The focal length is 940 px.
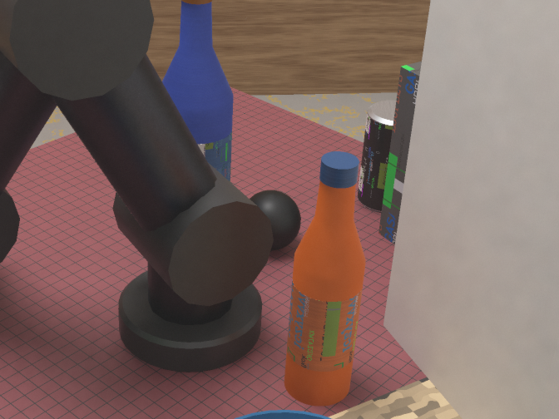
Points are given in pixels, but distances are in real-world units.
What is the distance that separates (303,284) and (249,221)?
78 mm

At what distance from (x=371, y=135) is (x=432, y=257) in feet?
0.936

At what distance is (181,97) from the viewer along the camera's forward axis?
0.903 metres

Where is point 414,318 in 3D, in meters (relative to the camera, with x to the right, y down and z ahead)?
(0.126, 0.102, 0.875)

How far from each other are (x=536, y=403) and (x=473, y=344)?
0.273 ft

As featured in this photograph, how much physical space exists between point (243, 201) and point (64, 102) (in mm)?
177

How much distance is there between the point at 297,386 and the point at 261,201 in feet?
0.804

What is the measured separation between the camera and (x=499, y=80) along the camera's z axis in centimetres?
69.7

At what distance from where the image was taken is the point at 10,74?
684 mm

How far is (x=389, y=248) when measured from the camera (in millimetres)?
1056

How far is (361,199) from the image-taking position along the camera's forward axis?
1.130m

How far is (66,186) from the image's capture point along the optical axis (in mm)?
1133

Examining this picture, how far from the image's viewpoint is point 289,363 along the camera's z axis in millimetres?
829

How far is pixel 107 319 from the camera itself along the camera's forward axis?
3.011 feet

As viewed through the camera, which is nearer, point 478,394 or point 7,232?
point 478,394

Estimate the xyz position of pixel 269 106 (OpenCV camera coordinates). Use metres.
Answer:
(-0.014, -0.149, 1.363)

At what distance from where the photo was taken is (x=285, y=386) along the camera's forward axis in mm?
847

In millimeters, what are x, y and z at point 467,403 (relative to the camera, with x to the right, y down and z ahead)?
(163, 169, 815)

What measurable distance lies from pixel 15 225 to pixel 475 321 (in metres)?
0.416
